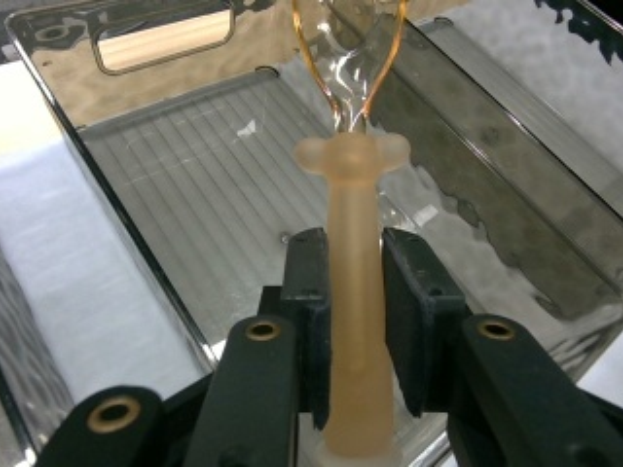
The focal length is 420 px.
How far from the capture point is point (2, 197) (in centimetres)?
22.7

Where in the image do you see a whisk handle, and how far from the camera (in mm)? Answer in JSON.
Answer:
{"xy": [353, 322], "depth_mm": 84}

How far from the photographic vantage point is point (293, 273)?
8.2 cm

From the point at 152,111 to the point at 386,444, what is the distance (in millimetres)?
253

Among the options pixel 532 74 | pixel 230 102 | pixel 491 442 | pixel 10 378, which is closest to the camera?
pixel 491 442

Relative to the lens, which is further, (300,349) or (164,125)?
(164,125)

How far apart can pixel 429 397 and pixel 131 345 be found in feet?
0.553

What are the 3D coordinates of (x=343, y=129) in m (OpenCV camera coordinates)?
(0.007, -0.022, 0.088)

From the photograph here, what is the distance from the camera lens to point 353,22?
88mm

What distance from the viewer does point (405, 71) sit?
256mm

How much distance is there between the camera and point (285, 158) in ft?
0.893

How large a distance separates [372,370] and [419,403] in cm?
1.1

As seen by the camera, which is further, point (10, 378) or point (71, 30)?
point (71, 30)

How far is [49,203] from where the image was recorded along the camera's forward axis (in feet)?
0.756

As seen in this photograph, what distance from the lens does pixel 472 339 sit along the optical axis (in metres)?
0.067

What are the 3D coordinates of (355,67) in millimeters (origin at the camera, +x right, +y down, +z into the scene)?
(9, -35, 89)

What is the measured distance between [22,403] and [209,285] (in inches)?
4.19

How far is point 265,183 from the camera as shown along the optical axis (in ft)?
0.853
